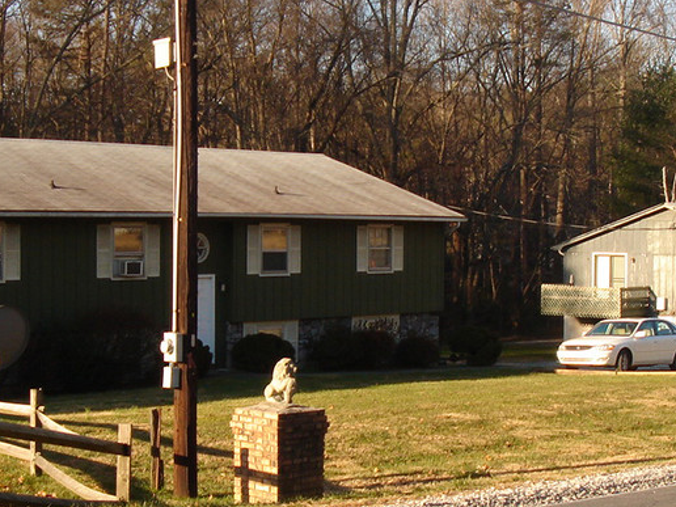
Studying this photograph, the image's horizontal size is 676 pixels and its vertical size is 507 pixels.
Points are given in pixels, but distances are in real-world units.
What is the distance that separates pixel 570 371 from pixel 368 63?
24950mm

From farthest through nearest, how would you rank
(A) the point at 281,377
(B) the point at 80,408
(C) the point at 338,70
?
(C) the point at 338,70 → (B) the point at 80,408 → (A) the point at 281,377

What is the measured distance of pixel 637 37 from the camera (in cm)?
6852

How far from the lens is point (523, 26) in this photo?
57.8m

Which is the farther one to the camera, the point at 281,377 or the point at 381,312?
the point at 381,312

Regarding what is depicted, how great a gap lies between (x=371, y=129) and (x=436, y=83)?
15.7 feet

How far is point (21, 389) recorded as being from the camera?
2706 cm

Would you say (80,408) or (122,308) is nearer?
(80,408)

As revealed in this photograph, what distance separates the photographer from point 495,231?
60130mm

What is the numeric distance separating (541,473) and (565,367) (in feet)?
58.9

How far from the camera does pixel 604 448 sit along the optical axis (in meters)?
19.5

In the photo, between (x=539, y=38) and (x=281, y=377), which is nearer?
(x=281, y=377)

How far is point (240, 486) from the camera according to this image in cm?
1393

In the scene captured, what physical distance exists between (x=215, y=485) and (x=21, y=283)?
14151 mm

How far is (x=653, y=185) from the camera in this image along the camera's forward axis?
2426 inches

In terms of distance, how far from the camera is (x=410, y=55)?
5775 cm

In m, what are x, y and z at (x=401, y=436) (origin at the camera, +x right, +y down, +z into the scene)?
(1.00, 2.89, 19.68)

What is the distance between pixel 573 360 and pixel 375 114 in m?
24.4

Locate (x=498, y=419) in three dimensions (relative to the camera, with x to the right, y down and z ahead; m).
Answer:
(2.80, 2.90, 21.80)

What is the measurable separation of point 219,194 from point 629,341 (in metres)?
11.8

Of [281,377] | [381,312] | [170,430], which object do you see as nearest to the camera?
[281,377]

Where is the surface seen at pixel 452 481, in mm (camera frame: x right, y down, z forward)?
(1458, 2898, 15873)

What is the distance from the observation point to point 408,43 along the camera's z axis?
57.6m
